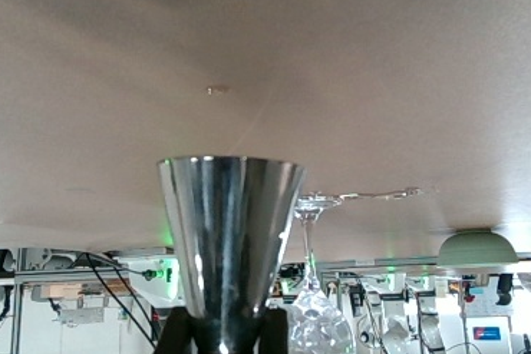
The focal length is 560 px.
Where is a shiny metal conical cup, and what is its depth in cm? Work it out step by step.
Location: (230, 205)
Opposite edges: (231, 156), (231, 353)
Apparent size = 353 - 156 = 197 px
True size ≈ 4.9 cm
Depth = focal length × true size / apparent size = 560 × 4.9 / 197 = 13.9 cm
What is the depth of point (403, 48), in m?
0.204
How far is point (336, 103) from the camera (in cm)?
26.2
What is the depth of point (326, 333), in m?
0.504
